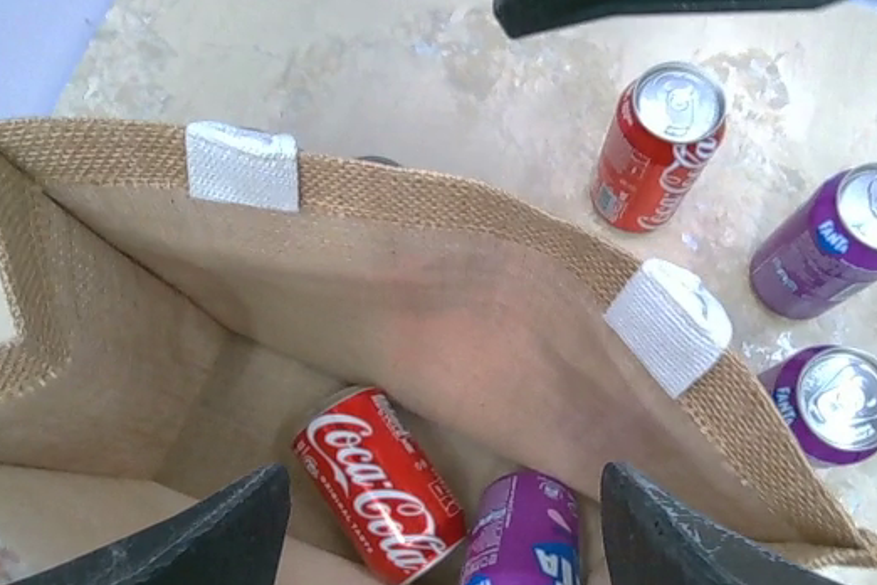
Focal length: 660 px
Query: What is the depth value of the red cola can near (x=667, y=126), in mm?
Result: 373 mm
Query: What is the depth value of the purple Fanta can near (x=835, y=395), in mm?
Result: 338 mm
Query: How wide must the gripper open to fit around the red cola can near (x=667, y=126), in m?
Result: 0.062 m
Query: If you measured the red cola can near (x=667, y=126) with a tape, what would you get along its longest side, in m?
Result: 0.113 m
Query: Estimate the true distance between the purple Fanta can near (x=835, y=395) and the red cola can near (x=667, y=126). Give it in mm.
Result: 175 mm
